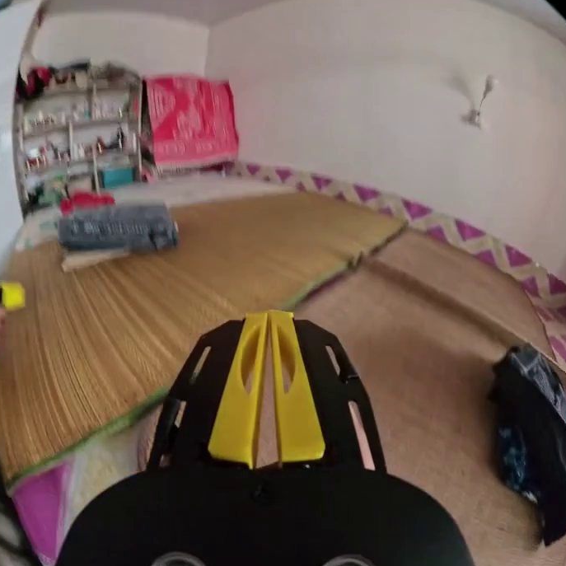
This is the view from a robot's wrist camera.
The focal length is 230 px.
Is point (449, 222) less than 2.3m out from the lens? yes
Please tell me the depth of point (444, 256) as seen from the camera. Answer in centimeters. 107.9cm
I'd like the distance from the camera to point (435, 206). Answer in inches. 56.3in
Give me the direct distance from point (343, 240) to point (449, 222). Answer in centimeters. 104.3cm
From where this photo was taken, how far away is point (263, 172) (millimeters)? 2211mm
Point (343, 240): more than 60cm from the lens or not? yes
